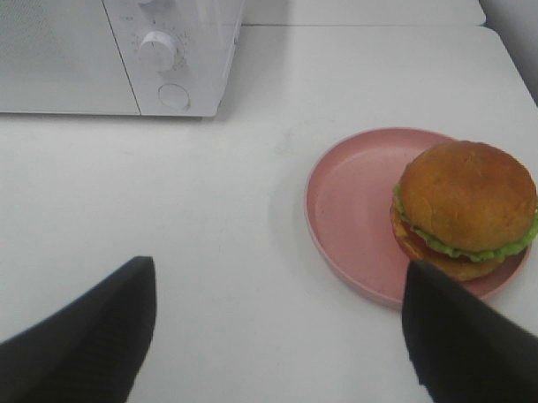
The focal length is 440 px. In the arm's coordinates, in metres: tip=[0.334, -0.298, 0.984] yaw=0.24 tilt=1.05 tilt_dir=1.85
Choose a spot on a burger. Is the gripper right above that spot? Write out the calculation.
Burger: pixel (466, 206)
Going straight down, the gripper lands: below the picture
Error right in the picture ≈ 0.133 m
Error up in the picture ≈ 0.138 m
Picture right, in the arm's axes = (cos(yaw), sin(yaw)) = (cos(0.24), sin(0.24)) = (0.971, 0.238)
Picture up, in the arm's axes = (-sin(yaw), cos(yaw)) = (-0.238, 0.971)
Move = error right × picture right + error up × picture up = 0.133 × (0.971, 0.238) + 0.138 × (-0.238, 0.971) = (0.096, 0.166) m
Goal = tip + move = (0.334, -0.298) + (0.096, 0.166) = (0.430, -0.132) m
Distance to move = √(0.096² + 0.166²) = 0.192 m
Lined up (within 0.02 m)? 0.192 ≥ 0.02, so no
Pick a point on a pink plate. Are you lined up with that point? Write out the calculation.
Pink plate: pixel (354, 210)
Going straight down, the gripper lands: below the picture
Error right in the picture ≈ 0.064 m
Error up in the picture ≈ 0.195 m
Picture right, in the arm's axes = (cos(yaw), sin(yaw)) = (cos(0.24), sin(0.24)) = (0.971, 0.238)
Picture up, in the arm's axes = (-sin(yaw), cos(yaw)) = (-0.238, 0.971)
Move = error right × picture right + error up × picture up = 0.064 × (0.971, 0.238) + 0.195 × (-0.238, 0.971) = (0.016, 0.205) m
Goal = tip + move = (0.334, -0.298) + (0.016, 0.205) = (0.350, -0.093) m
Distance to move = √(0.016² + 0.205²) = 0.206 m
Lined up (within 0.02 m)? 0.206 ≥ 0.02, so no
